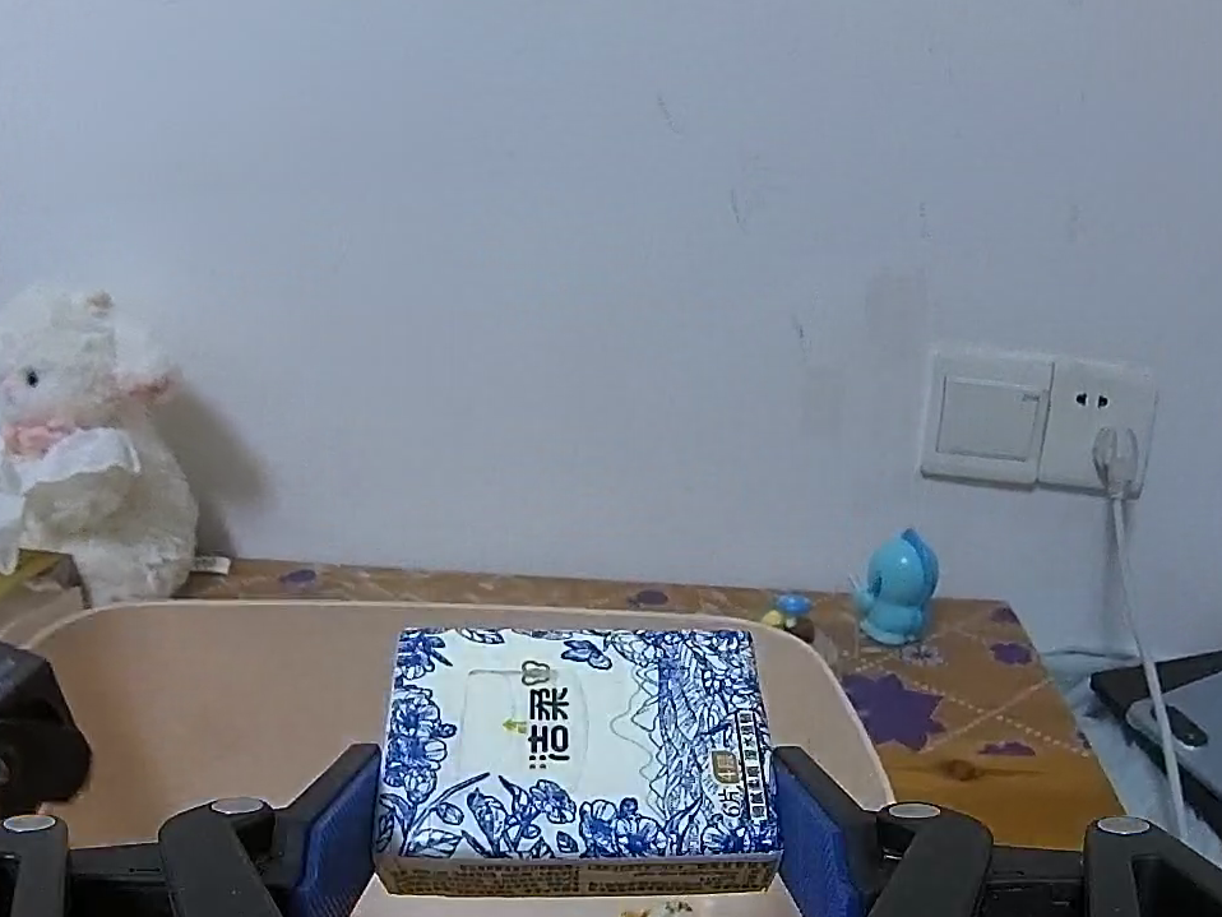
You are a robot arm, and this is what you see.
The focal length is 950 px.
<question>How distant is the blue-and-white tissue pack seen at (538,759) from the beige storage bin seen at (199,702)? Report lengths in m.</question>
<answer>0.282 m</answer>
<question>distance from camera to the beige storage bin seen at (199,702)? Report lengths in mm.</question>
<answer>364 mm</answer>
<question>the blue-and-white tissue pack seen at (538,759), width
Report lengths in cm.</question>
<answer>5.5 cm</answer>
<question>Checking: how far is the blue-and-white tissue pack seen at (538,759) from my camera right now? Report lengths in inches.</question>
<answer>5.1 in</answer>
